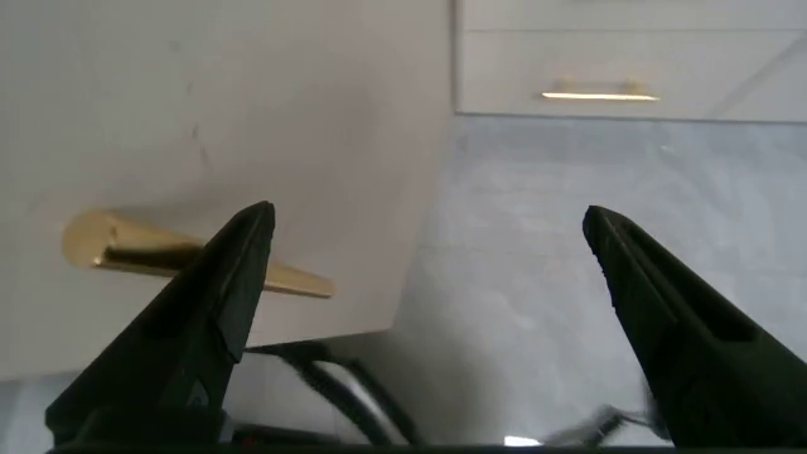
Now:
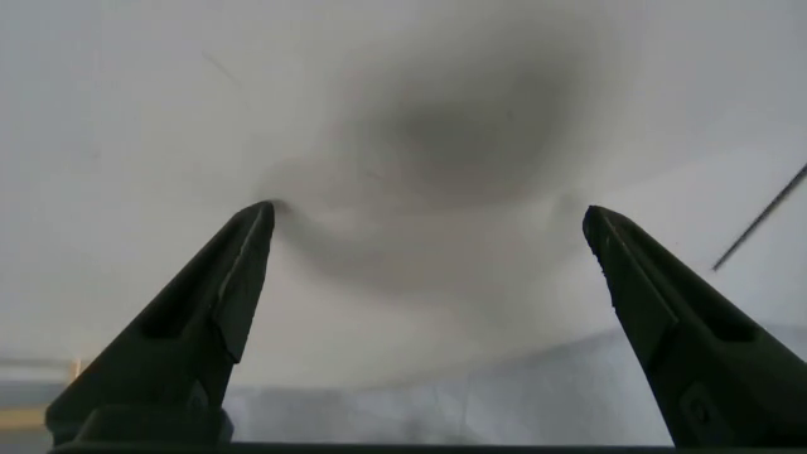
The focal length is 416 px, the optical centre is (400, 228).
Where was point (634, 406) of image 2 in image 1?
[432, 195]
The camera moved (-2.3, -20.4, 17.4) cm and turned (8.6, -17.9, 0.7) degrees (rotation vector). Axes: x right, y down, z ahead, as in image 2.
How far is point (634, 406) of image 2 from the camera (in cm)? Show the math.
Same point in image 1: (432, 195)
Lens distortion: small
Corrected for the turn = (432, 195) rotated by (-8.6, 17.9, -0.7) degrees = (571, 257)
Disparity in y = 257 - 406 = -149 px
Pixels from centre = 257 - 228 = 29 px
Depth = (focal length × move down - pixels from centre × move ahead) / disparity = (416 × (-20.4) - 29 × 17.4) / (-149) = (-8486.4 - 504.6) / (-149) = -8991 / (-149) = 60.3 cm
